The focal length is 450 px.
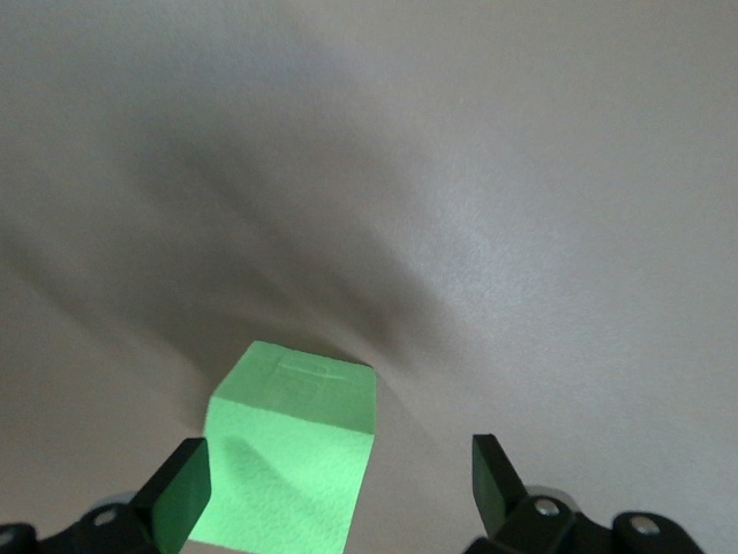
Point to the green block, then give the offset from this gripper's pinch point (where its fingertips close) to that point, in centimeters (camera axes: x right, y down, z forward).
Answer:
[288, 456], offset (-1.8, 0.3, -0.7)

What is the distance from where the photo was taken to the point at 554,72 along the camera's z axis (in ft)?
0.622

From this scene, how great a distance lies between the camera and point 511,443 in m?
0.223

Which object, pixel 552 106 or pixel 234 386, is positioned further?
pixel 552 106

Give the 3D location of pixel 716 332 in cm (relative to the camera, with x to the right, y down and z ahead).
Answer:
(16.5, 2.6, 21.2)

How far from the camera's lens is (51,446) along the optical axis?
22.3 centimetres

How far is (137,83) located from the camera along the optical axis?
19.0cm

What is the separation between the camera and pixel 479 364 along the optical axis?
8.45 inches

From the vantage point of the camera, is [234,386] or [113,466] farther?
[113,466]

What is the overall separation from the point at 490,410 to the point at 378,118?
0.148m

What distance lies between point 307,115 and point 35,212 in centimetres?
13.2

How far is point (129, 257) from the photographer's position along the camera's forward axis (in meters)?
0.205

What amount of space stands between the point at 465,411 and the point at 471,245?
82 millimetres

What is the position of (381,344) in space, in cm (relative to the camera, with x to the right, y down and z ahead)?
(0.4, 3.1, 21.3)

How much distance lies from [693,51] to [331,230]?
6.79 inches

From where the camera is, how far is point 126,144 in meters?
0.195

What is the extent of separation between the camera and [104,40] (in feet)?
0.614

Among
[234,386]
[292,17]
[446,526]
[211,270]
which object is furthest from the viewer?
[446,526]
